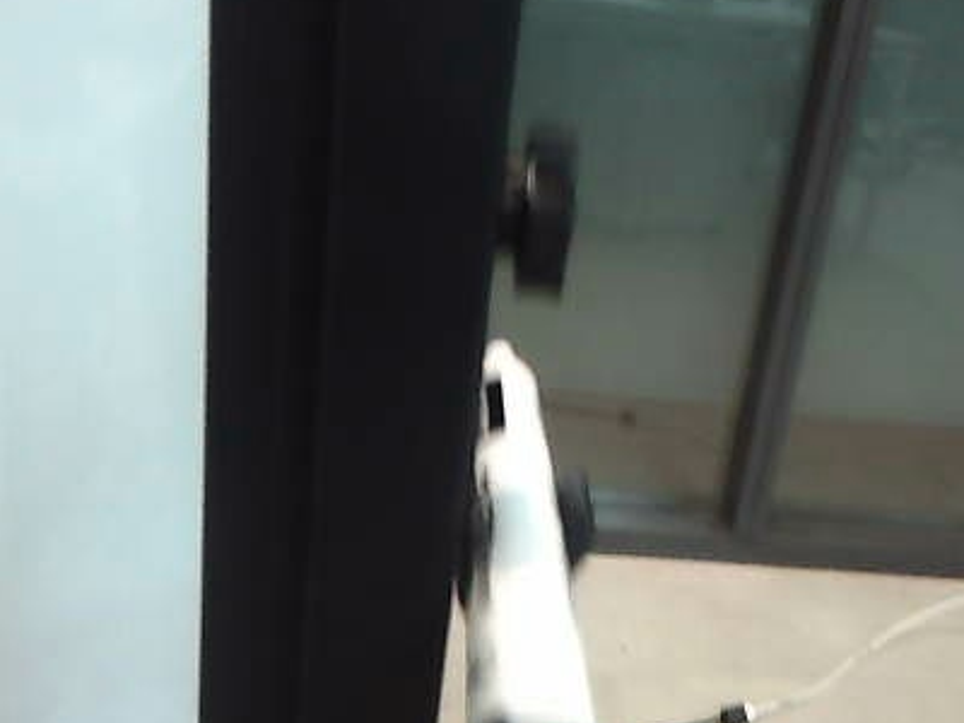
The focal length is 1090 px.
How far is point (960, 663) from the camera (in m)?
1.703
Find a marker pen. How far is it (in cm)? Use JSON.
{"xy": [524, 649], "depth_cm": 13.2}
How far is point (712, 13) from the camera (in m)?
1.489
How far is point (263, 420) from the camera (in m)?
0.148
